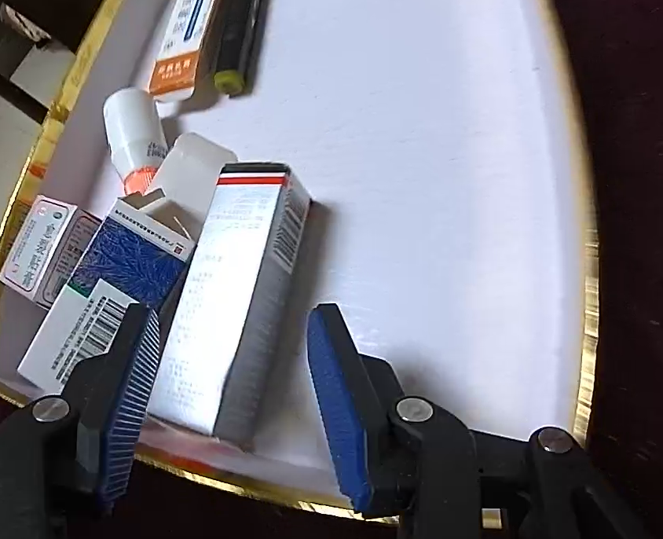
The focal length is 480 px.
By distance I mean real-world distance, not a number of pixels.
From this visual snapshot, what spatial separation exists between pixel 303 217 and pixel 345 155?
1.22 inches

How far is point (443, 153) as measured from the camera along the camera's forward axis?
16.9 cm

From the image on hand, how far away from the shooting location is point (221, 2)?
0.728ft

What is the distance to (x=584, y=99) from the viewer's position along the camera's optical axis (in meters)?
0.16

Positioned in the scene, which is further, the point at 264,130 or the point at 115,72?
the point at 115,72

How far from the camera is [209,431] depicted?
0.13 meters

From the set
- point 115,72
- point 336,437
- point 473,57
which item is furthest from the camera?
point 115,72

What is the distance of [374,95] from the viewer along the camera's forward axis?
0.19 m

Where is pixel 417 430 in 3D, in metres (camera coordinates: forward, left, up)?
(0.078, -0.015, -0.027)

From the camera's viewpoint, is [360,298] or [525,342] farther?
[360,298]

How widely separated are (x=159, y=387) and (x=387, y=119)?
12.7 cm

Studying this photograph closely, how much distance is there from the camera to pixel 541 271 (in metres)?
0.14

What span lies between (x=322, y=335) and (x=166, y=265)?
0.08m

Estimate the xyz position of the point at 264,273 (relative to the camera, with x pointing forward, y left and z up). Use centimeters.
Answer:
(15.0, 2.1, -0.1)

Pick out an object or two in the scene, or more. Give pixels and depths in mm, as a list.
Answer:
- silver box [239, 287]: 146 mm
- blue-and-white box [113, 295]: 151 mm
- white-and-orange box [195, 16]: 218 mm
- black stick [244, 8]: 218 mm
- small pink-and-white box [38, 251]: 172 mm
- orange cap [140, 180]: 187 mm

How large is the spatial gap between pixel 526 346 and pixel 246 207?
0.10 metres

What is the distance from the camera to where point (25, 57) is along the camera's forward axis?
2.23 meters

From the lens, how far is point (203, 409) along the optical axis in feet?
0.44
